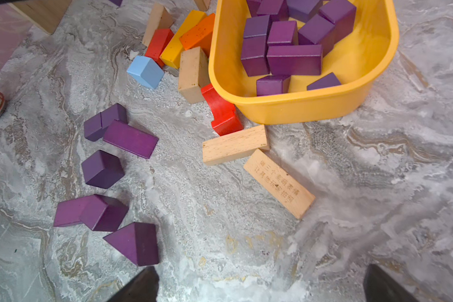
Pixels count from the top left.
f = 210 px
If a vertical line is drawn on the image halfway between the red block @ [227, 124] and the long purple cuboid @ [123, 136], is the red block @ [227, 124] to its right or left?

right

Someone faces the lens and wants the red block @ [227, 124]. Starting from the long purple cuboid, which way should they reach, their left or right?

left

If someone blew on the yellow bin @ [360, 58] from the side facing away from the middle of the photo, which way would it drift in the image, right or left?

left

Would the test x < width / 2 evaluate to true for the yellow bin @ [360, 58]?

no

